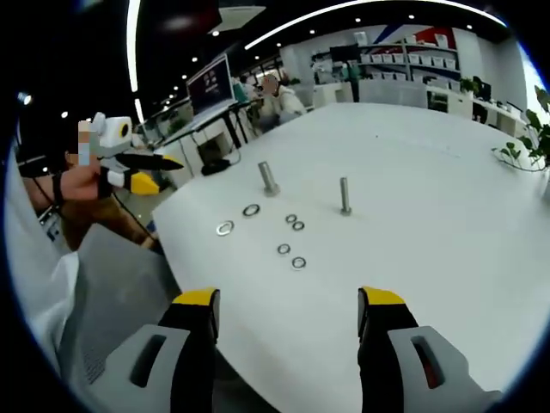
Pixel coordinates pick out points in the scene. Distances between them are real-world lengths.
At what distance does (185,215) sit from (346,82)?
4184mm

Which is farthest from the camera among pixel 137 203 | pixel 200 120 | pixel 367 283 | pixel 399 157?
pixel 137 203

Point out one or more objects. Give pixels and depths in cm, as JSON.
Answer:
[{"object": "large upright bolt", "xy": [268, 179], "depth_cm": 33.9}, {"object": "small upright bolt", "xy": [345, 197], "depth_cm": 24.4}]

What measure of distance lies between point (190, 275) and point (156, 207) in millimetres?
398

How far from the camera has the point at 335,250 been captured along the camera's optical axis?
0.730 feet

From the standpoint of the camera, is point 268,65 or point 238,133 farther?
point 268,65

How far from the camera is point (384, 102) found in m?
0.816

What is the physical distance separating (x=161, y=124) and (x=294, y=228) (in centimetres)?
537.8

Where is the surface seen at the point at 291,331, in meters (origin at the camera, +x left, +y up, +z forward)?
(-0.010, -0.125, 0.158)

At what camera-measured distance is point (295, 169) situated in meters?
0.417

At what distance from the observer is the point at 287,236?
0.874ft

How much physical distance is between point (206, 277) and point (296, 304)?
14.3 centimetres

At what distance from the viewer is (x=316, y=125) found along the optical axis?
68.3 centimetres

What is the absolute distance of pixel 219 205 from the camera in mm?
393

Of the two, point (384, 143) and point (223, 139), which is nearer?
point (384, 143)

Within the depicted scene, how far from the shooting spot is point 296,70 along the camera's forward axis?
339.6 cm

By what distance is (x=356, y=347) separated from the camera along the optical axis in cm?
12.6

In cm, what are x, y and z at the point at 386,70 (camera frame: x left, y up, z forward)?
(-270.0, 362.1, 306.8)
